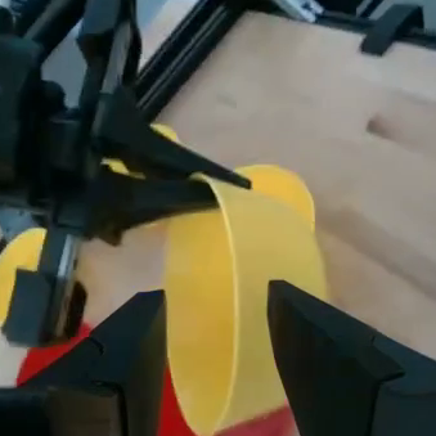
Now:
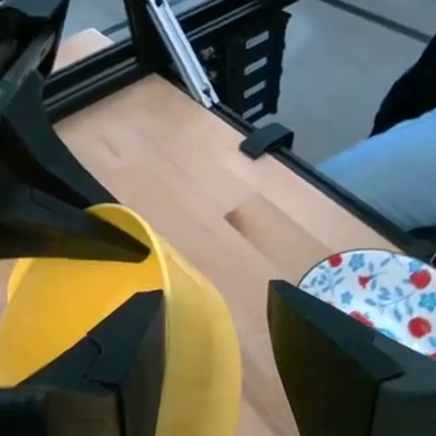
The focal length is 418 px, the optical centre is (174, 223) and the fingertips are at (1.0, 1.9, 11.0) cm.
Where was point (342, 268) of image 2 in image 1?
out of view
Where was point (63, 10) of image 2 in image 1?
[130, 3]
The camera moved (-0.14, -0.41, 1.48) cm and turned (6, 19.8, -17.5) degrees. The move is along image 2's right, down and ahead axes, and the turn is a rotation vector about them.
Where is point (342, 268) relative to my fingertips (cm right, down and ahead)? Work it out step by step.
Match in image 1: out of view, so can't triangulate
Depth ~ 29.7 cm
Right of the camera = (x - centre x) * depth / focal length = (342 - 174) * 29.7 / 418 = 11.9 cm
Down from the camera = (y - centre y) * depth / focal length = (268 - 223) * 29.7 / 418 = 3.2 cm
Offset = (right, down, depth) - fingertips = (11.9, 3.2, 29.7) - (1.0, 1.9, 11.0) = (10.9, 1.3, 18.7) cm
If I closed now, would that point be between the fingertips? no
